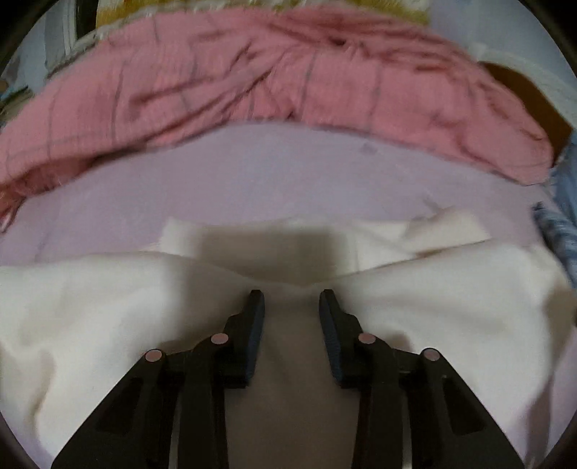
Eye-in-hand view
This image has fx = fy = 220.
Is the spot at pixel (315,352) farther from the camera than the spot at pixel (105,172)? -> no
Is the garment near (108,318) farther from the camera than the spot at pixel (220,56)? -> no
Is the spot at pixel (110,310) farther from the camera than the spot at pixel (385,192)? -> no
